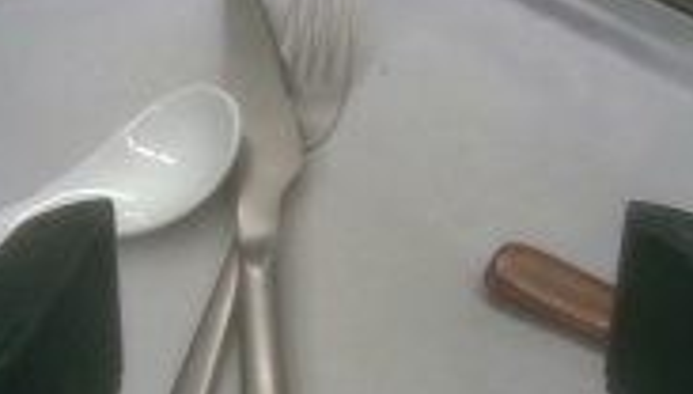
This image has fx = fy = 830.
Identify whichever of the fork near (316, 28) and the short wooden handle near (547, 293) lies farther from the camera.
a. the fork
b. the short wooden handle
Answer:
a. the fork
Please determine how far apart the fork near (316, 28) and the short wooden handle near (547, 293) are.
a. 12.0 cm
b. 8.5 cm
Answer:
a. 12.0 cm
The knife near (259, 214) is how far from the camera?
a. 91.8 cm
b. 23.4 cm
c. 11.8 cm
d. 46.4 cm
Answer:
b. 23.4 cm
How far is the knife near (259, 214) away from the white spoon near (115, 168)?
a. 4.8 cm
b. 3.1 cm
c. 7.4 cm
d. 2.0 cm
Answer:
a. 4.8 cm
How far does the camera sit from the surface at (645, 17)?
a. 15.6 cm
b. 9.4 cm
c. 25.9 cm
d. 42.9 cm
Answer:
c. 25.9 cm
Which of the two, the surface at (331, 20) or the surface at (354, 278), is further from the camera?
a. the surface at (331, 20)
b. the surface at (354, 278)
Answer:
a. the surface at (331, 20)
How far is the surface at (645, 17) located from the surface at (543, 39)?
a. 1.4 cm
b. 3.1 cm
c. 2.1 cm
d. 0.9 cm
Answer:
b. 3.1 cm
